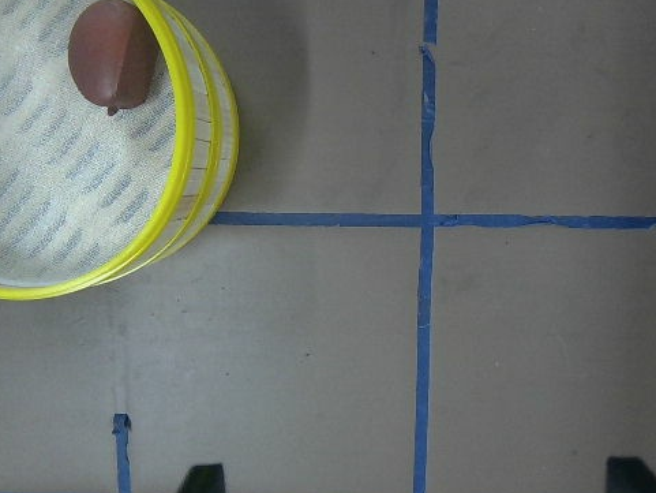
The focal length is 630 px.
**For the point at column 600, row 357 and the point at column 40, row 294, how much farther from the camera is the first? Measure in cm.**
10.0 centimeters

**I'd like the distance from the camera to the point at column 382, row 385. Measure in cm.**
51.0 centimeters

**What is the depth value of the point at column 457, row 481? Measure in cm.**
51.5 centimeters

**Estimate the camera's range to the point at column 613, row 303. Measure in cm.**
48.7 centimeters

